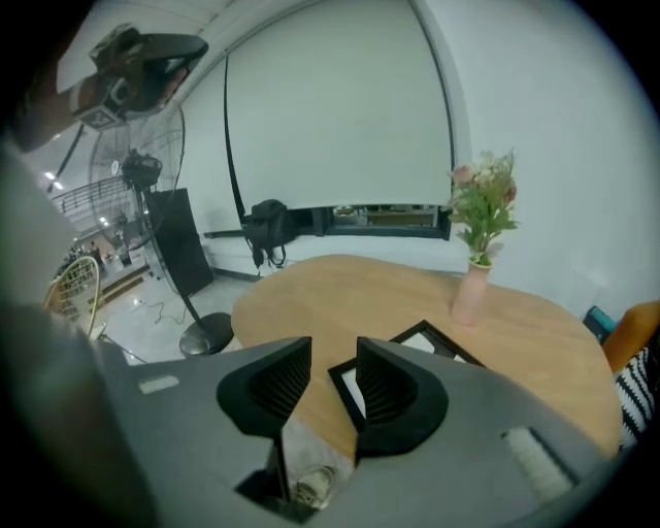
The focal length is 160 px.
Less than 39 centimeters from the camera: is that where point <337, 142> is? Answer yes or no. No.
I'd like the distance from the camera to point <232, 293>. 132.0 centimeters.
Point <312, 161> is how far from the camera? 94.4 centimeters.
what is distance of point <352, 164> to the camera 86.9 centimeters.
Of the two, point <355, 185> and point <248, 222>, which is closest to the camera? Point <355, 185>.
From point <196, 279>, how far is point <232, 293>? 52.1 centimeters.
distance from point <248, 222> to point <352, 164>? 114.9 centimeters.
